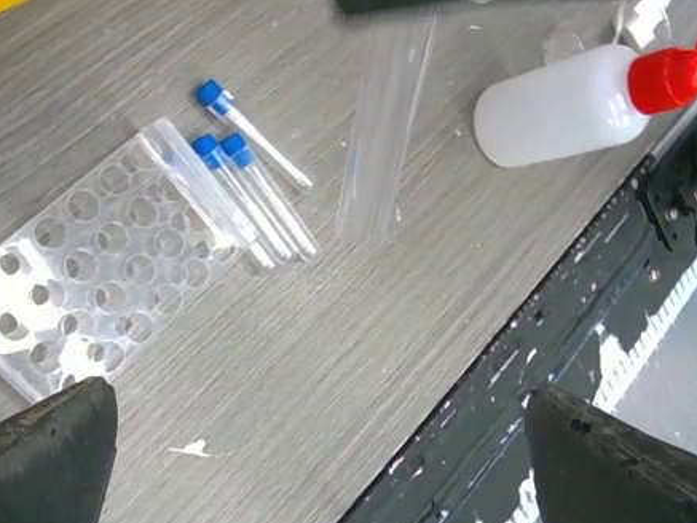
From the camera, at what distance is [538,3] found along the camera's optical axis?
52.9 cm

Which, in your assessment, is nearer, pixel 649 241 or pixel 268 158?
pixel 268 158

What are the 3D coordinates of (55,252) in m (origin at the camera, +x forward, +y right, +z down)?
(0.323, -0.139, -0.004)

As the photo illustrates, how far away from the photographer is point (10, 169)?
317 millimetres

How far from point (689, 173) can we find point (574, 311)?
0.608ft

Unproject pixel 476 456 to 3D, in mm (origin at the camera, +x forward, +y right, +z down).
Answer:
(470, 88, 135)

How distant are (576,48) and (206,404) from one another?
394mm

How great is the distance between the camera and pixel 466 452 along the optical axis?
1.529ft

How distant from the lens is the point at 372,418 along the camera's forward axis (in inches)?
16.71

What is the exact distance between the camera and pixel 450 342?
1.521ft

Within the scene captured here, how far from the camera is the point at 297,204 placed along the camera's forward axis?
40.2cm

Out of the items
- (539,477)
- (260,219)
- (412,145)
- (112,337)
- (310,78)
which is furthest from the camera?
(412,145)

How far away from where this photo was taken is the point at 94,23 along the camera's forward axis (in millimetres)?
343

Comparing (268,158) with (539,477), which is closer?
(539,477)

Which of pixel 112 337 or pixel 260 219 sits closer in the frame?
pixel 112 337

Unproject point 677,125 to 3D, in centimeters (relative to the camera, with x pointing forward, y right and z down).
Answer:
(62.1, 28.9, -11.9)

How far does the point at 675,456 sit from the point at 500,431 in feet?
1.31

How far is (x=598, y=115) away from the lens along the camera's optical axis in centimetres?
40.9

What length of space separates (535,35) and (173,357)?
358mm

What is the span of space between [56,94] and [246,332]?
0.15 m

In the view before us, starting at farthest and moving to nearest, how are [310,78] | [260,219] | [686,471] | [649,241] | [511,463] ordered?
[649,241] > [511,463] > [310,78] > [260,219] > [686,471]

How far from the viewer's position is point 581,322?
0.54m

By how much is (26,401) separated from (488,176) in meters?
0.33
